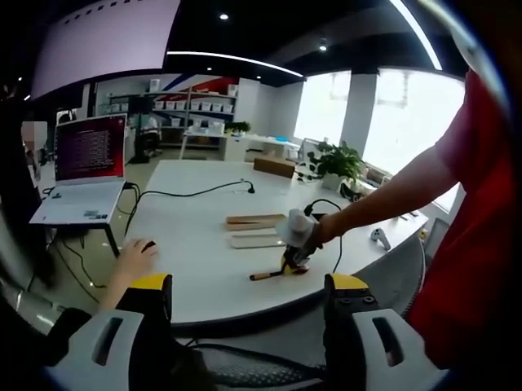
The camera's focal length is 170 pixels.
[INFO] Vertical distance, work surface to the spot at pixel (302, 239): 15.6cm.
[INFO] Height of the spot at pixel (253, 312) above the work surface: 0.0cm.
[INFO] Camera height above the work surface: 35.7cm.
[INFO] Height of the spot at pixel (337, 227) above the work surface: 18.6cm.
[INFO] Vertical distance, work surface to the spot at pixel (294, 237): 15.7cm.
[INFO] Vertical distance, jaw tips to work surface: 25.9cm.
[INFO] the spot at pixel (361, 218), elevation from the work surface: 22.3cm.
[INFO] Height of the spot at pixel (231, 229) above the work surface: 0.0cm.
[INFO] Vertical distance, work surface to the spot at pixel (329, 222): 18.8cm.
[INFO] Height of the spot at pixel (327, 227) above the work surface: 17.9cm.
